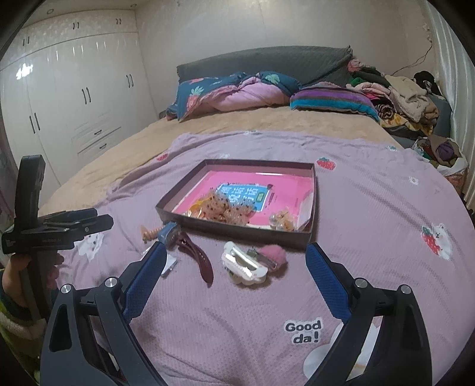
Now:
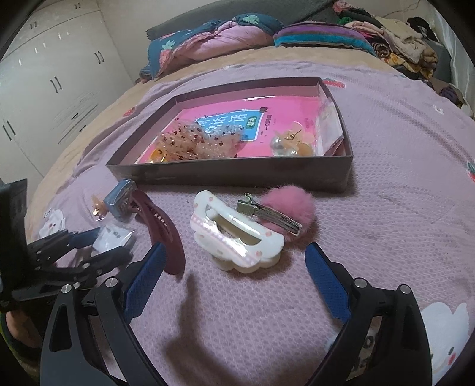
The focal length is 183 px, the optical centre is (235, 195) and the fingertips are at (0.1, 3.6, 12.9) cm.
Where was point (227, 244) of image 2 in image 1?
[240, 269]
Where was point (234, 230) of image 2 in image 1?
[244, 263]
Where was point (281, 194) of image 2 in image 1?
[269, 248]
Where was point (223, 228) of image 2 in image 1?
[238, 261]
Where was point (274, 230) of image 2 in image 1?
[263, 265]
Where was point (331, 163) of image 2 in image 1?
[298, 235]
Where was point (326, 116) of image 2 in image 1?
[306, 203]
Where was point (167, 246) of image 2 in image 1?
[203, 268]
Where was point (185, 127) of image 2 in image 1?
[217, 195]
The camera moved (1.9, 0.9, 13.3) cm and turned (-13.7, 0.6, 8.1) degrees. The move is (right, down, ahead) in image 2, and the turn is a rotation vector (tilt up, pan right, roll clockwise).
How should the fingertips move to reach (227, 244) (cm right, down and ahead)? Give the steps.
Match in image 1: (240, 269)
Lens distortion: too large to triangulate
Estimated depth ≈ 11.4 cm
Right of the camera ≈ -0.6 cm
Down from the camera ≈ 3.2 cm
Offset = (right, down, depth) − fingertips = (-0.6, 3.2, 11.4) − (0.1, 3.6, 12.9) = (-0.7, -0.4, -1.5) cm
Would closing now pinch that exact spot? yes
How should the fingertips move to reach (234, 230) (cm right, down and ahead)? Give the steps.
Match in image 1: (244, 263)
Lens distortion: too large to triangulate
Estimated depth ≈ 12.0 cm
Right of the camera = (x − centre x) × depth / focal length = (234 − 235) × 12.0 / 183 = -0.1 cm
Down from the camera = (y − centre y) × depth / focal length = (230 − 195) × 12.0 / 183 = 2.3 cm
Offset = (right, down, depth) − fingertips = (-0.1, 2.3, 12.0) − (0.1, 3.6, 12.9) = (-0.2, -1.3, -0.9) cm
Would closing now pinch that exact spot? maybe
